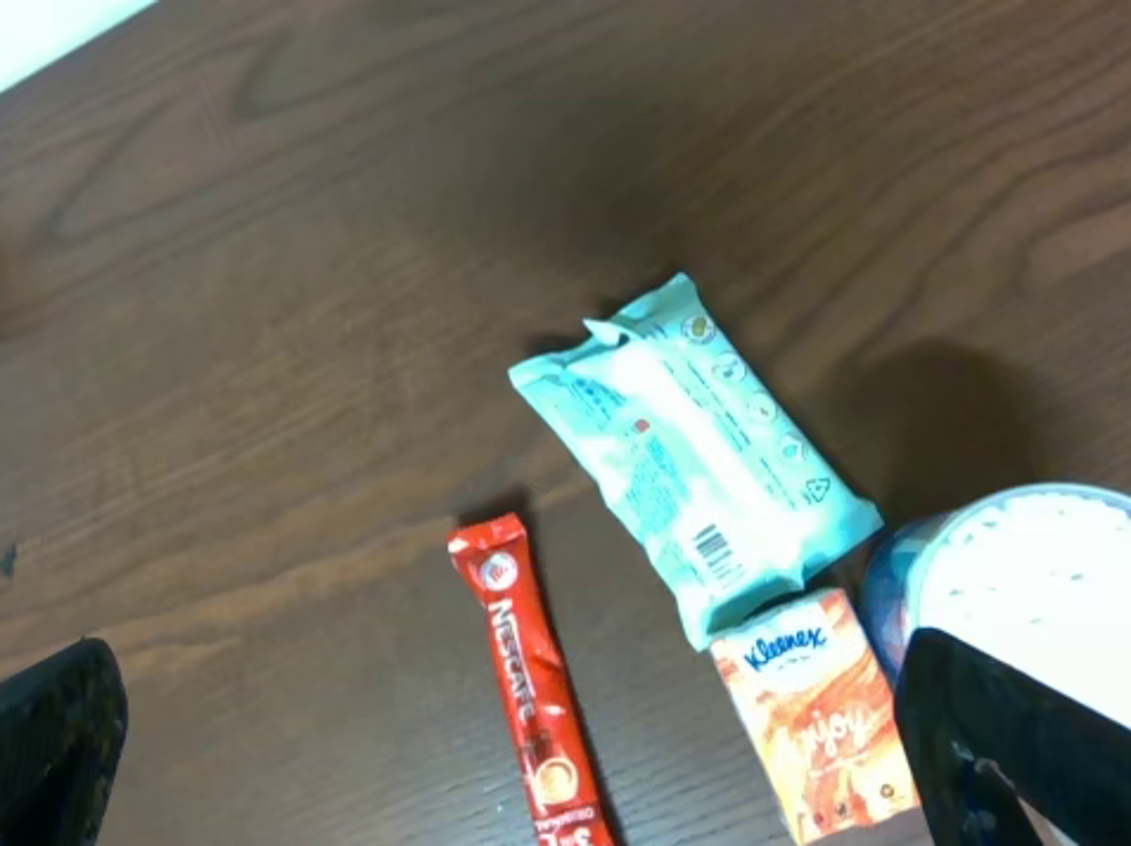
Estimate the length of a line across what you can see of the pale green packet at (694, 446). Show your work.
Actual size ≈ 12.7 cm
Edges: (607, 320), (794, 591)
Size in the image = √((794 - 607)² + (591 - 320)²) = 329 px
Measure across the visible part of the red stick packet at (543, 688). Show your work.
Actual size ≈ 2.7 cm
Edges: (504, 700), (567, 681)
Size in the image = √((567 - 504)² + (700 - 681)²) = 66 px
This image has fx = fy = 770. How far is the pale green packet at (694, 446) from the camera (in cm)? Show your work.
Depth = focal length × actual size / size in the image = 770 × 12.7 / 329 = 29.7 cm
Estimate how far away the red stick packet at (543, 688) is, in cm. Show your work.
Depth = focal length × actual size / size in the image = 770 × 2.7 / 66 = 31.5 cm
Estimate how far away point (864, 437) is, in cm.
30.5
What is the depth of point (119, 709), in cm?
9.6
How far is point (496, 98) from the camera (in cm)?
37.2
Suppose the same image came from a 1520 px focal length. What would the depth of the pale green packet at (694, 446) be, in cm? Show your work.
Depth = focal length × actual size / size in the image = 1520 × 12.7 / 329 = 58.7 cm
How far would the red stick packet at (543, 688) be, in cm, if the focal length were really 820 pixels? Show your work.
Depth = focal length × actual size / size in the image = 820 × 2.7 / 66 = 33.5 cm
